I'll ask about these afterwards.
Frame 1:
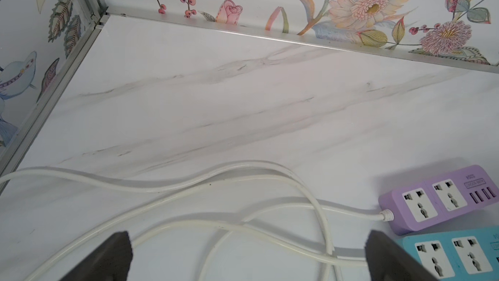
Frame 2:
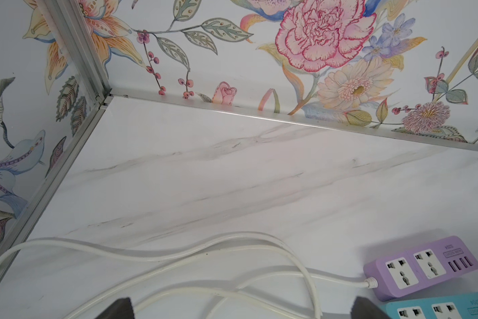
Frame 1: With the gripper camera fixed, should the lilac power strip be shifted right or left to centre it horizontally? Left
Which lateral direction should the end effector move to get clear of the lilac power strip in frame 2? Left
